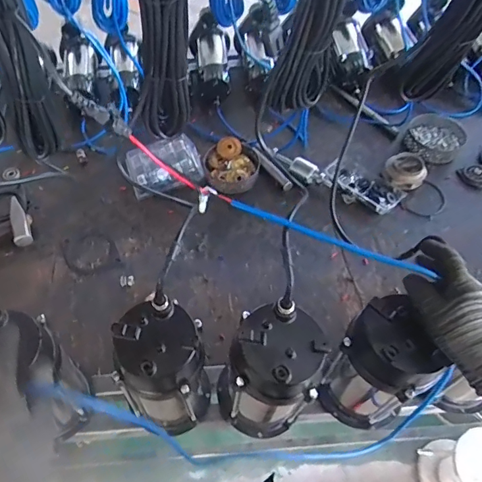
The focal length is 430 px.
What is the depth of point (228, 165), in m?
1.018
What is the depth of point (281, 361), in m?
0.583
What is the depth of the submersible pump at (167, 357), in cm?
65.5
